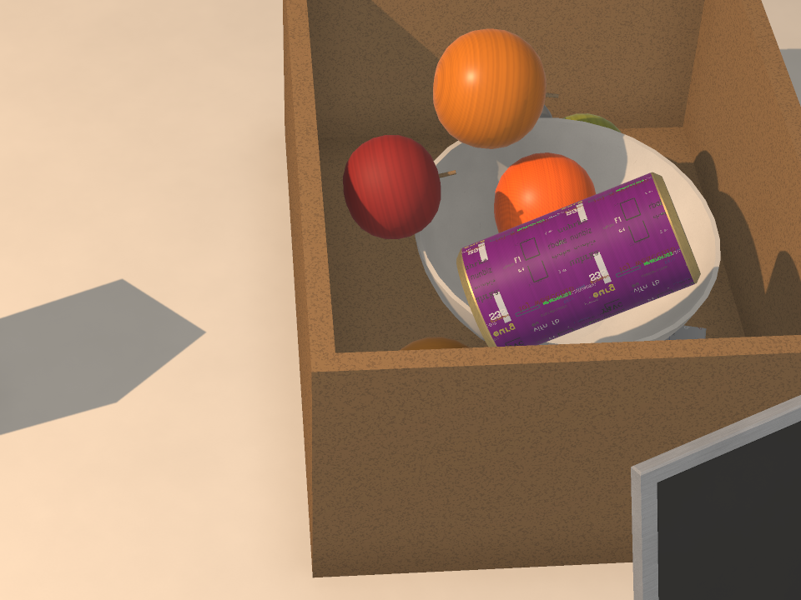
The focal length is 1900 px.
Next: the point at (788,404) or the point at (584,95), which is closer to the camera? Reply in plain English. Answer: That's the point at (788,404).
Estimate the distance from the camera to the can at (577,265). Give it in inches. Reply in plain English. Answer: It's roughly 40.2 inches from the lens.
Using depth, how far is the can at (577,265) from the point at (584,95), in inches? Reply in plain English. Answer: It comes to 13.8 inches.
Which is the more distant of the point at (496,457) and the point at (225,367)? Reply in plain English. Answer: Looks like the point at (225,367).
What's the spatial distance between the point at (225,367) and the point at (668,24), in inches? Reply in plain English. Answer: Estimated: 15.4 inches.
